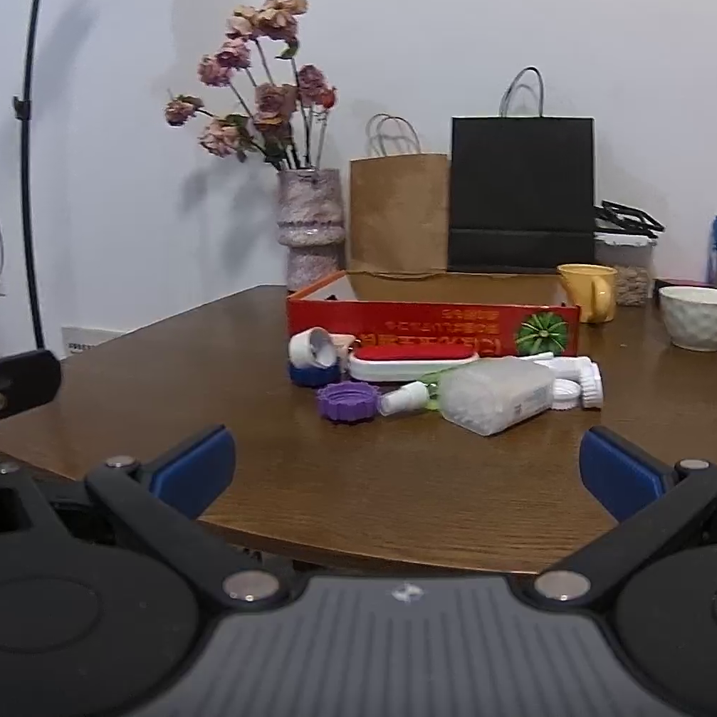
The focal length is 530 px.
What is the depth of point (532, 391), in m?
0.427
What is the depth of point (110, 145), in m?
1.204
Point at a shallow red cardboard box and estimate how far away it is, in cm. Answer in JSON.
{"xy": [433, 326], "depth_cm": 57.1}
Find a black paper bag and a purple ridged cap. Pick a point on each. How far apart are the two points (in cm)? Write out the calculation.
Black paper bag: pixel (521, 193), depth ~ 87.7 cm
Purple ridged cap: pixel (346, 401), depth ~ 43.2 cm
Difference across the image ~ 36.3 cm
Depth difference = 87.7 - 43.2 = 44.5 cm
Straight-line distance = sqrt(difference across the image**2 + depth difference**2) = sqrt(36.3**2 + 44.5**2) = 57.4 cm
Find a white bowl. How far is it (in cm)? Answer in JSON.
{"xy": [700, 317], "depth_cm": 58.1}
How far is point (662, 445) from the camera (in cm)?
37.9
